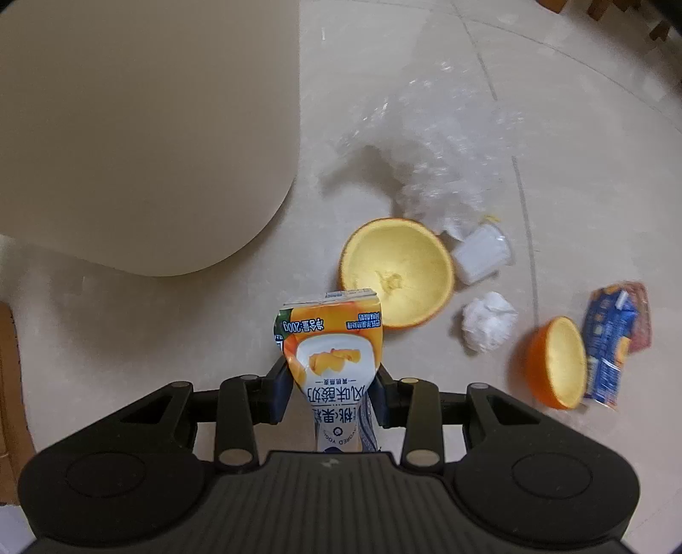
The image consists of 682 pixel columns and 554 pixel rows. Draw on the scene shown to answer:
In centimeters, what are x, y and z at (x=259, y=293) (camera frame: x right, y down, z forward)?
(-5.5, 0.0, 24.2)

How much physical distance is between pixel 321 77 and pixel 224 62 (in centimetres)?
25.5

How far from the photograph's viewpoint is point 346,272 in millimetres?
196

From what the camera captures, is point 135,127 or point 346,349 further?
point 346,349

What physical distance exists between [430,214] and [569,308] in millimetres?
171

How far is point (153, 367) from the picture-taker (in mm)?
231

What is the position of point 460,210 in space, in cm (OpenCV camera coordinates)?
(9.2, -6.0, 20.8)

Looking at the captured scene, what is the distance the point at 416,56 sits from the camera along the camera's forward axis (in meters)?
0.289

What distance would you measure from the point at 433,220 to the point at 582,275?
0.183 metres

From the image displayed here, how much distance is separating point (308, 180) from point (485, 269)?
0.161 meters

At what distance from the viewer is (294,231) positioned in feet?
0.821

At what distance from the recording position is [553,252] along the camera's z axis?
247mm

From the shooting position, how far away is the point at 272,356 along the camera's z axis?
23.3 centimetres

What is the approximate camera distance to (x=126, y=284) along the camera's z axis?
242 millimetres

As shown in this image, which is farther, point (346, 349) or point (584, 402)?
point (584, 402)

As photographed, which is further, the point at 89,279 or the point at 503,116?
the point at 89,279

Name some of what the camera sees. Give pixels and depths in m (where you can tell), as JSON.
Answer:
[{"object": "blue wrapper", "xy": [614, 341]}, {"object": "white tissue ball", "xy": [488, 321], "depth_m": 0.215}, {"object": "small clear tub", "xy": [481, 253]}, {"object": "clear plastic bag", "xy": [426, 149]}, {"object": "orange-and-white yogurt carton", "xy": [333, 341], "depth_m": 0.114}]

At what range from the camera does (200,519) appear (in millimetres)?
39
